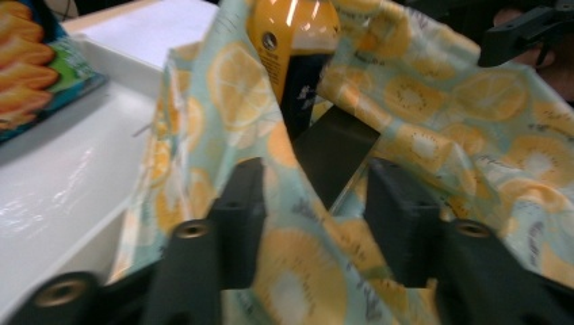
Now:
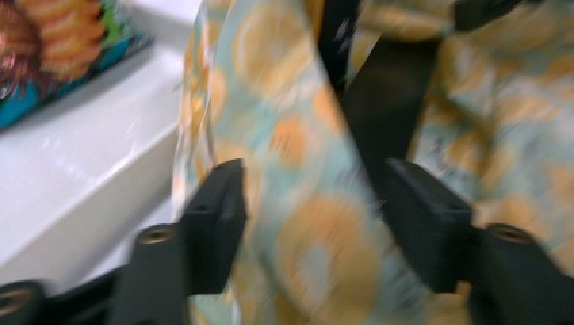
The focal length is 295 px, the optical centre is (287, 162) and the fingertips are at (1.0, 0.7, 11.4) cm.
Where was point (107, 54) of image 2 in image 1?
[60, 97]
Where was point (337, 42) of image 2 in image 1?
[301, 100]
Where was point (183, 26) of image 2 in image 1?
[140, 65]
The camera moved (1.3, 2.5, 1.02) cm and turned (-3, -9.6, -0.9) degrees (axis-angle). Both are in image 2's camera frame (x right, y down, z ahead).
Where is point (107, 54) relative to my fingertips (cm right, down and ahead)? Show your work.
In image 1: (60, 97)
Lens distortion: small
Without the rotation = (60, 97) rotated by (3, 9.6, 0.9) degrees = (129, 85)
Disparity in y = 85 − 54 = 31 px
Pixels from centre = 85 − 162 = -77 px
Depth = (focal length × move down − pixels from centre × move ahead) ÷ disparity = (295 × 2.5 − (-77) × 1.02) ÷ 31 = (737.5 − (-78.54)) ÷ 31 = 816.04 ÷ 31 = 26.3 cm
Right of the camera ≈ -16.2 cm
Down from the camera ≈ -9.7 cm
Offset = (right, down, depth) − fingertips = (-16.2, -9.7, 26.3) − (1.0, 0.7, 11.4) = (-17.2, -10.4, 14.9) cm
Between the fingers? no
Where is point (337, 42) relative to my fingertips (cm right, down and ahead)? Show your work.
In image 1: (301, 100)
Lens distortion: small
Without the rotation = (301, 100) rotated by (3, 9.6, 0.9) degrees = (353, 83)
Disparity in y = 83 − 42 = 41 px
Pixels from centre = 83 − 162 = -79 px
Depth = (focal length × move down − pixels from centre × move ahead) ÷ disparity = (295 × 2.5 − (-79) × 1.02) ÷ 41 = (737.5 − (-80.58)) ÷ 41 = 818.08 ÷ 41 = 20.0 cm
Right of the camera = (x − centre x) × depth ÷ focal length = (337 − 287) × 20.0 ÷ 295 = 3.4 cm
Down from the camera = (y − centre y) × depth ÷ focal length = (42 − 162) × 20.0 ÷ 295 = -8.1 cm
Offset = (right, down, depth) − fingertips = (3.4, -8.1, 20.0) − (1.0, 0.7, 11.4) = (2.4, -8.8, 8.6) cm
Between the fingers? no
